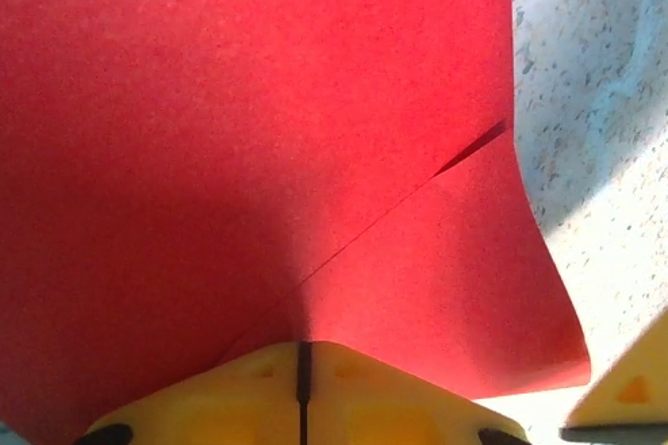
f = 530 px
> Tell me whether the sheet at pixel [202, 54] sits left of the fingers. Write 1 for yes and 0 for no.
1
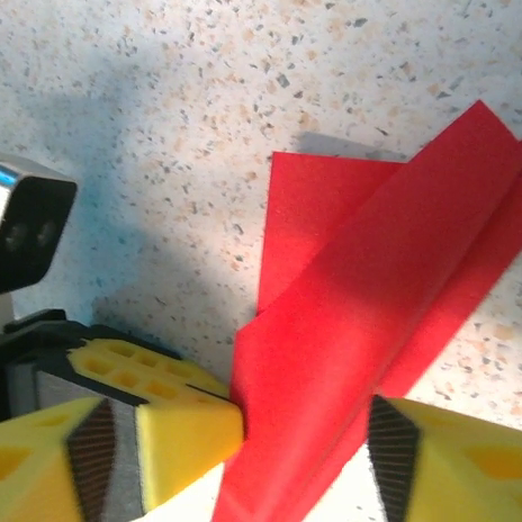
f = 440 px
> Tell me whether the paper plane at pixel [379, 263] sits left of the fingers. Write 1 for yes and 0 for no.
0
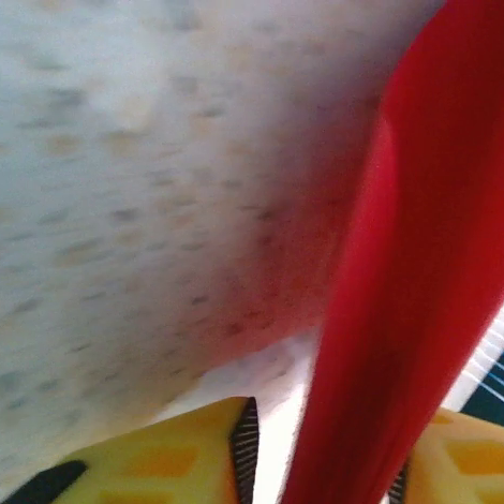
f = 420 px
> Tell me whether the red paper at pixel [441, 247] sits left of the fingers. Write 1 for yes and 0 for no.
0
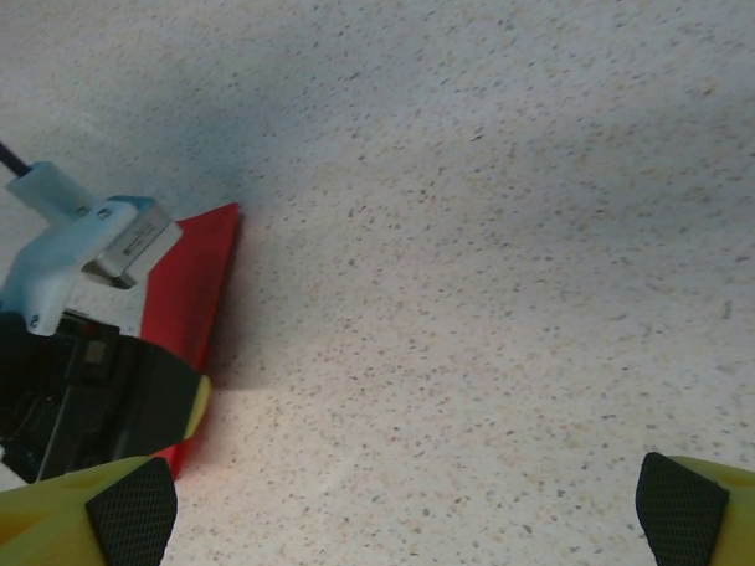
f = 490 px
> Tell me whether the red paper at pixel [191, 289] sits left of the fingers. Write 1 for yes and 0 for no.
1
